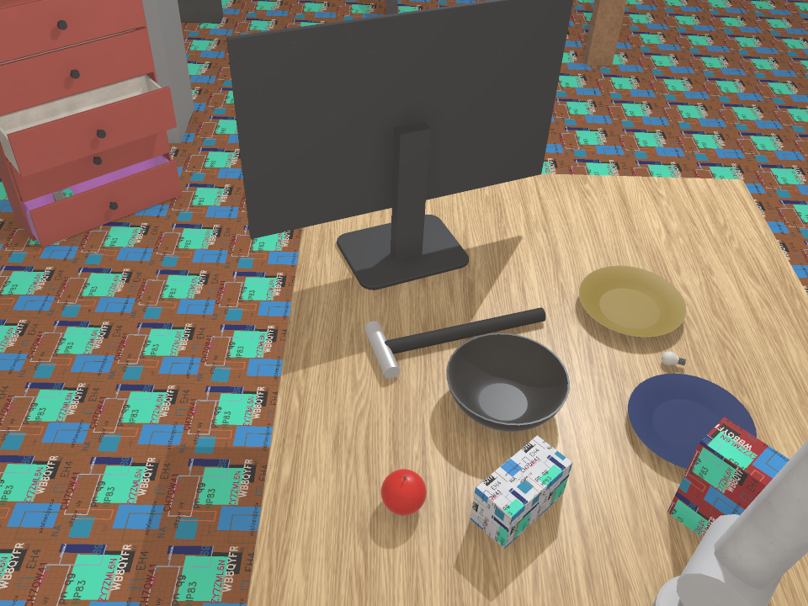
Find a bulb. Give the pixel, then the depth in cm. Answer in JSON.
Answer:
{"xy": [672, 359], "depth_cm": 131.4}

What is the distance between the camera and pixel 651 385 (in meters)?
1.27

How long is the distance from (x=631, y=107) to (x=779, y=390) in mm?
2433

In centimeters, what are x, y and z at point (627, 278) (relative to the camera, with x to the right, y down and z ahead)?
(41.5, -4.6, 147.4)

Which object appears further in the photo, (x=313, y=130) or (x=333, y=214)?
(x=333, y=214)

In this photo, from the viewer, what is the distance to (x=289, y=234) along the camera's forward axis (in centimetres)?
272.7

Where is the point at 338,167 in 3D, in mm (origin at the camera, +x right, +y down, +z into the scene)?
(-109, -228, 1332)

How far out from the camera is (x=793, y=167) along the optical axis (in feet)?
10.39

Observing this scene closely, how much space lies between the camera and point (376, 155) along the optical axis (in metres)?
1.35

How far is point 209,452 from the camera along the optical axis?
2045 millimetres

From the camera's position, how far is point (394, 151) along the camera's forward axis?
1353 millimetres

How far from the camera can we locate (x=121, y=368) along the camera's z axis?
224.7 cm

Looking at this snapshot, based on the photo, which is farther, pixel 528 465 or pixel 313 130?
pixel 313 130

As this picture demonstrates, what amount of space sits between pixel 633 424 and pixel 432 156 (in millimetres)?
567

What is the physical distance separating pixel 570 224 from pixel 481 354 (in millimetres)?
459

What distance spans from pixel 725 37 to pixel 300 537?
3.87 m

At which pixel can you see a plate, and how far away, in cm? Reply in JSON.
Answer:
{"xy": [632, 301], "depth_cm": 144.0}

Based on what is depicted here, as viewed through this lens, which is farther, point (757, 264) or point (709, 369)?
point (757, 264)

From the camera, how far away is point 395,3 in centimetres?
374.6
